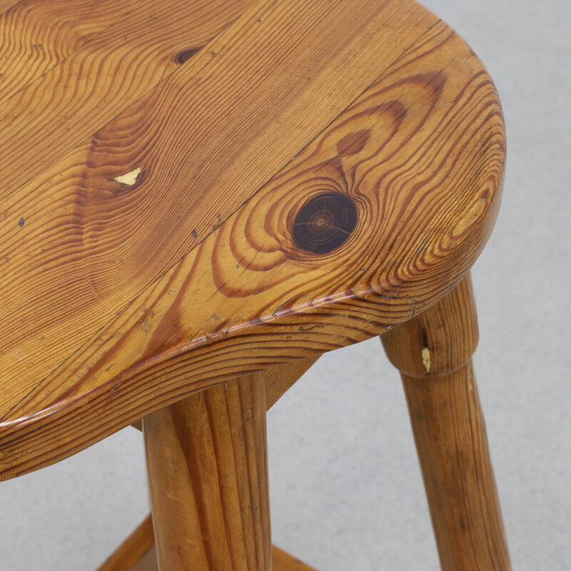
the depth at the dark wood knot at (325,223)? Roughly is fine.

Maybe 0.50 meters.

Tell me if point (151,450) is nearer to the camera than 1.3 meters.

yes

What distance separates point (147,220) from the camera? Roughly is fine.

0.50 meters.

